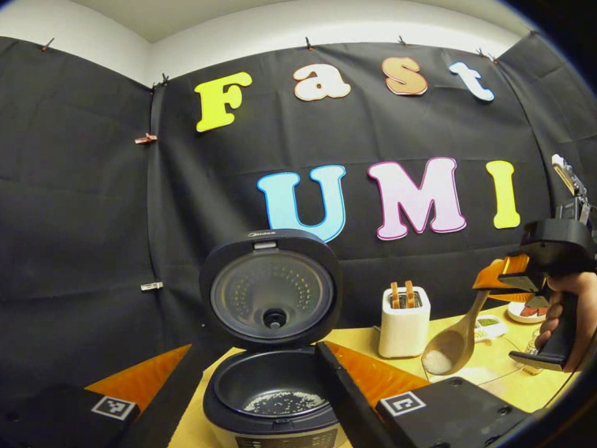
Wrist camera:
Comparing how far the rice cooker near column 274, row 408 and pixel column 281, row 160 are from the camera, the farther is pixel column 281, row 160.
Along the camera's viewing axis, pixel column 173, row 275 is 37.4 inches out.
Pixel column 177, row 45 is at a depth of 46.0 inches.
